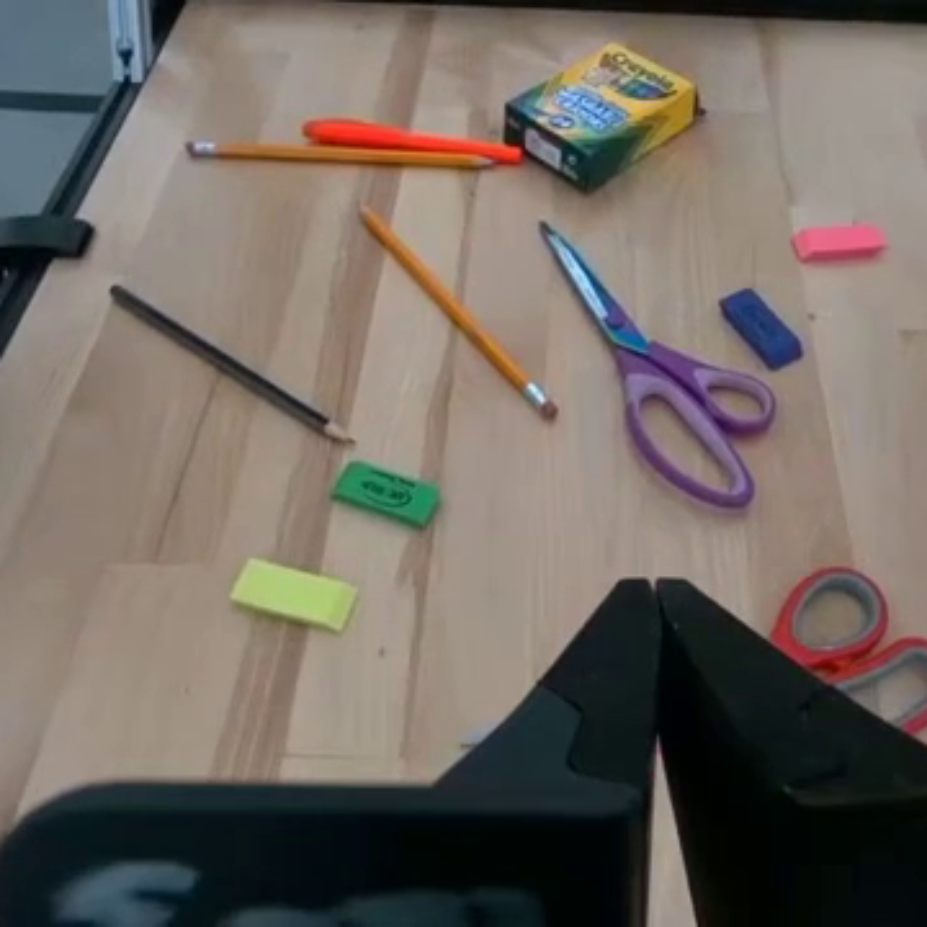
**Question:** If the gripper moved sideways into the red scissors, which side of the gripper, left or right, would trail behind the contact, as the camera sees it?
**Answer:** left

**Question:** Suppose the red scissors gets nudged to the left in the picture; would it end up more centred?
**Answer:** yes

